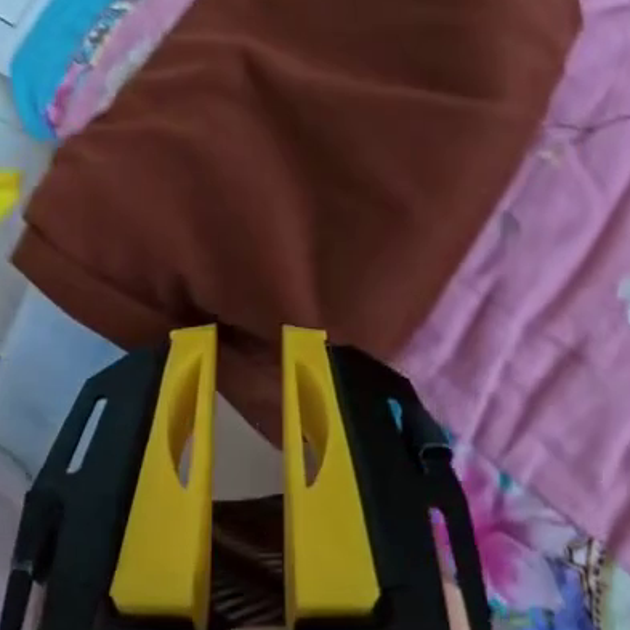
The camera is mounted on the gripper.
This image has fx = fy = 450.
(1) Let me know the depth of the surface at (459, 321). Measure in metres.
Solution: From the look of it, the surface at (459, 321) is 0.226 meters from the camera.
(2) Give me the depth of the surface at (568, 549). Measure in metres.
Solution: Relative to the camera, the surface at (568, 549) sits at a depth of 0.177 meters.
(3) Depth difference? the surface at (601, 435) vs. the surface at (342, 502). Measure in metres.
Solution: Subtracting the depth of the surface at (342, 502) from that of the surface at (601, 435) gives 0.106 meters.
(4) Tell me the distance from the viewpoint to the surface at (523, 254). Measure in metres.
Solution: The camera sees the surface at (523, 254) at a depth of 0.216 meters.
